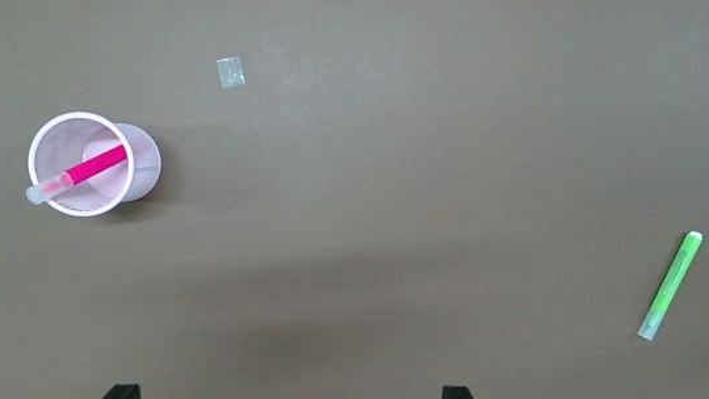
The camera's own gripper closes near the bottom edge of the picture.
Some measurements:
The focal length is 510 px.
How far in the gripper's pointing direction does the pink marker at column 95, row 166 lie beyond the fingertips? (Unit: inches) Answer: about 12.1 inches
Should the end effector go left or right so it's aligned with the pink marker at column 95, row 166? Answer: left
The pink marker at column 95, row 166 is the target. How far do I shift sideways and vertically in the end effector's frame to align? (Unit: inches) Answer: 7.9 inches to the left, 2.8 inches up
